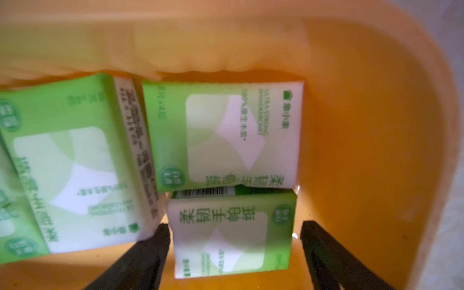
Nudge the green pack at x=73, y=129 a little leftward in the picture: are the green-and-white pack at x=224, y=130 and the green pack at x=73, y=129 then closer together or further apart?

further apart

To get rid of the green pack at x=73, y=129 with a single half-width crop, which side should I cut away, right or left?

left

